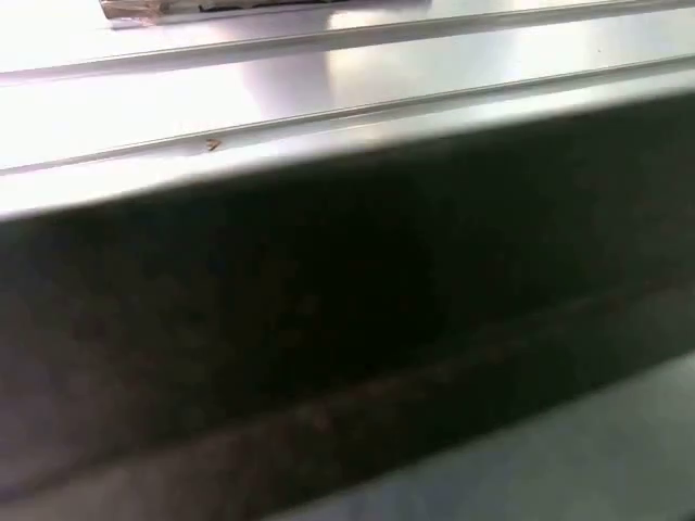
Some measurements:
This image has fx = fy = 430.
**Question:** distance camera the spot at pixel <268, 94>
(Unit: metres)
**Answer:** 0.194 m

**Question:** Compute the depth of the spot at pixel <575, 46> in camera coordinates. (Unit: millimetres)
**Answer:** 234 mm

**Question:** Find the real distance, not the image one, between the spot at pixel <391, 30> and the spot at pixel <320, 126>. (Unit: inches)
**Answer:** 2.5 in

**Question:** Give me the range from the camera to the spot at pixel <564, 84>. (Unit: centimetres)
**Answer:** 23.0 cm

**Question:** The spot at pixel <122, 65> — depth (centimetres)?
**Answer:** 18.2 cm

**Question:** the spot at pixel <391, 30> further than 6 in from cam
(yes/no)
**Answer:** yes

